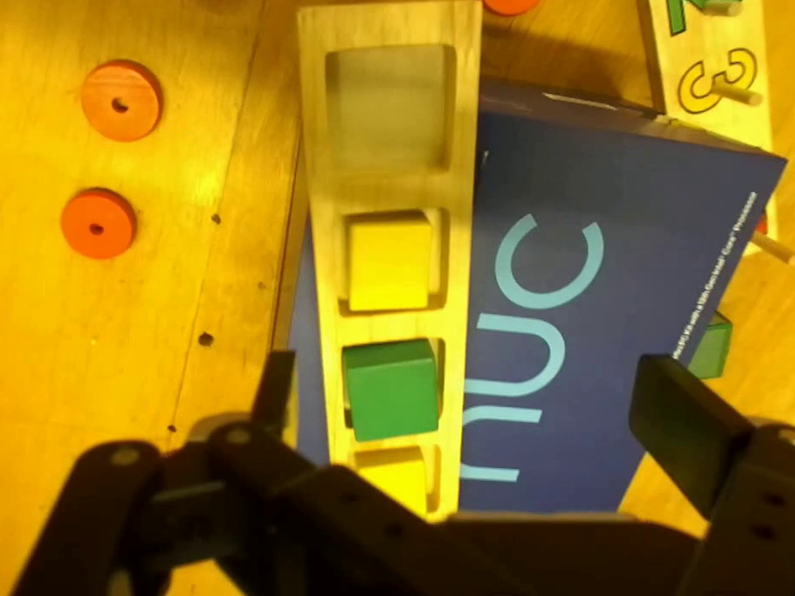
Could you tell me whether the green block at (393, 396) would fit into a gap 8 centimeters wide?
yes
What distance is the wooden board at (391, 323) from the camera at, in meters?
It's about 0.23 meters away.
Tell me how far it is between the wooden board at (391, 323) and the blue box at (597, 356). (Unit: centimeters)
approx 10 centimeters
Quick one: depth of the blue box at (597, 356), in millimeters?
264 millimeters or so.
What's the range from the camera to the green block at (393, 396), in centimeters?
23 centimeters.
